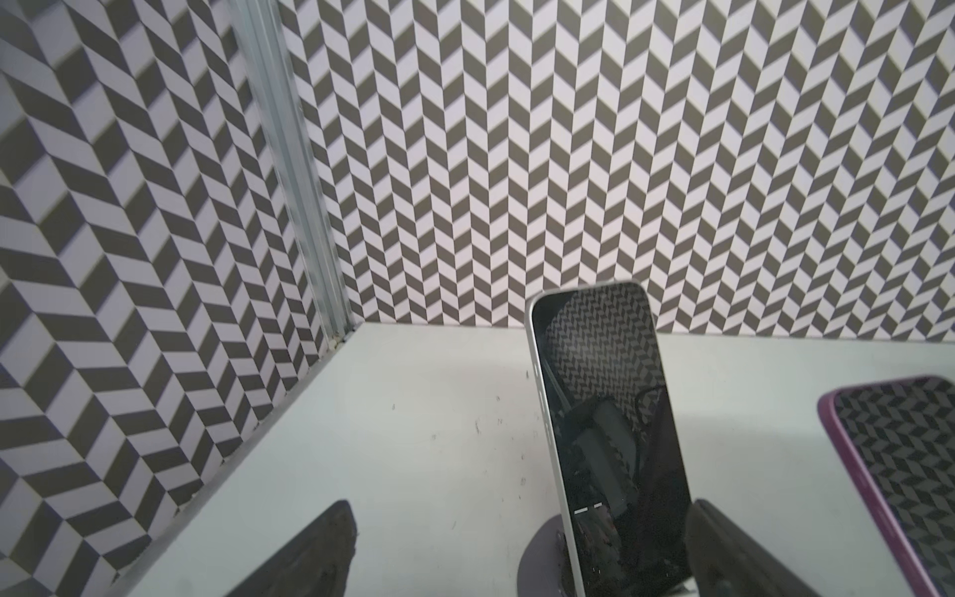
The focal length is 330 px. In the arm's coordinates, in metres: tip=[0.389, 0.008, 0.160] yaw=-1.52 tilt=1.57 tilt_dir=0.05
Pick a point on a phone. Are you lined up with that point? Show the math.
Phone: at (592, 337)
Going straight down, the gripper lands: below the picture
Error right in the picture ≈ 0.044 m
Error up in the picture ≈ 0.088 m
Picture right, in the arm's axes = (cos(yaw), sin(yaw)) = (cos(-1.52), sin(-1.52)) = (0.051, -0.999)
Picture up, in the arm's axes = (-sin(yaw), cos(yaw)) = (0.999, 0.051)
Move = error right × picture right + error up × picture up = 0.044 × (0.051, -0.999) + 0.088 × (0.999, 0.051) = (0.090, -0.039) m
Target = tip + move = (0.389, 0.008) + (0.090, -0.039) = (0.479, -0.031) m
Length of the move = √(0.090² + (-0.039)²) = 0.098 m
Lined up (within 0.02 m)? 0.098 ≥ 0.02, so no
